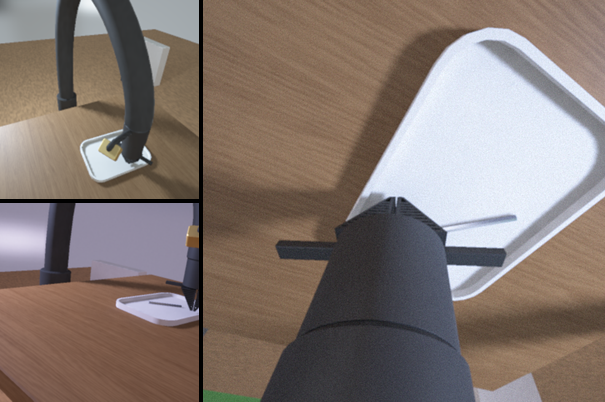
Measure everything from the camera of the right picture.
camera-to-surface at (423, 284) distance (centimeters) ... 8.2
sensor-to-tray at (500, 151) distance (centimeters) ... 15.2
depth of the surface at (344, 101) (centimeters) ... 14.1
more distant of the surface at (205, 260) / the surface at (521, 100) ... surface at (205, 260)
